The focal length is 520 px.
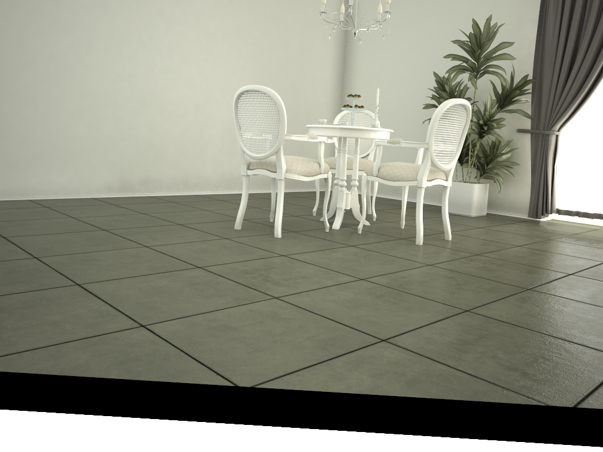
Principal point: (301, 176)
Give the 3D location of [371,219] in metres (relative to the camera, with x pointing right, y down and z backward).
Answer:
(0.66, 0.40, -4.90)

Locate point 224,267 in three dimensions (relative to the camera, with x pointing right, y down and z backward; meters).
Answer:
(-0.41, 0.48, -2.74)

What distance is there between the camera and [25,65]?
4.75 m

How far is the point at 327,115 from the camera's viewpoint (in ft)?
24.6

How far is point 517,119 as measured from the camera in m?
5.77

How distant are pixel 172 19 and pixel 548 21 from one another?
155 inches

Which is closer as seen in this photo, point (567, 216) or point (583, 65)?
point (583, 65)

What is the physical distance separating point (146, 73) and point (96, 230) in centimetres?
250

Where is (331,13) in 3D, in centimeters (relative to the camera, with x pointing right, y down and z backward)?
(42, -231, -737)

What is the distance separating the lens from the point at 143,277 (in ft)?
8.06

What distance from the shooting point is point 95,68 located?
518cm

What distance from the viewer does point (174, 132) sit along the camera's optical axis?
5842 millimetres

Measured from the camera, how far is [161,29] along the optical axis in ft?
18.5

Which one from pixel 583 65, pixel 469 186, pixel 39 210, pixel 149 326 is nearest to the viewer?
pixel 149 326

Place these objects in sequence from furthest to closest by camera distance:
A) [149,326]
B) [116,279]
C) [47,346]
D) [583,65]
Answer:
[583,65] → [116,279] → [149,326] → [47,346]

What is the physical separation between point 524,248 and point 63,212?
3619 mm

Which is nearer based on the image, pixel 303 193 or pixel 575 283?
pixel 575 283

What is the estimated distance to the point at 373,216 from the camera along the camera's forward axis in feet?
15.7

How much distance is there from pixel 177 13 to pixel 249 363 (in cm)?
494

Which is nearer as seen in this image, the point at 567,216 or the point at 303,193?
the point at 567,216

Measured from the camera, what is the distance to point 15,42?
4672 mm

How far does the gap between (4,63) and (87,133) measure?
949 mm

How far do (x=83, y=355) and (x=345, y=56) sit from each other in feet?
21.7
